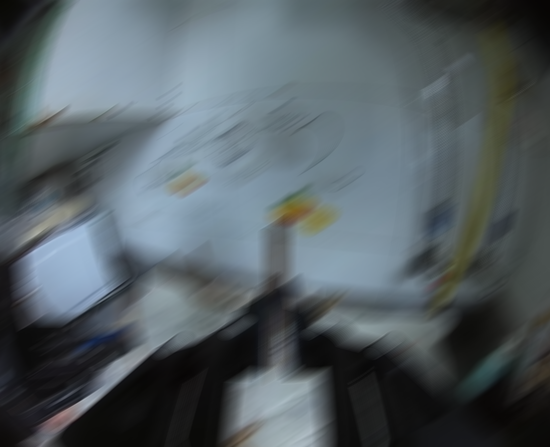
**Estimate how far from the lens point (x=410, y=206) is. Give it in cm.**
around 29.4 centimeters

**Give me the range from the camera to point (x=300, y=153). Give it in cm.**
around 32.1 centimeters

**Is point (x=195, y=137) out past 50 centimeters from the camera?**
no

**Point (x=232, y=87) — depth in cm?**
around 30.7 centimeters

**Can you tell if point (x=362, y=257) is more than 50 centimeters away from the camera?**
no

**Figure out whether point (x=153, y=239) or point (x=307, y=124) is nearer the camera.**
point (x=307, y=124)

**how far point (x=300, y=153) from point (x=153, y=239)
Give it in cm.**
around 44.3 centimeters

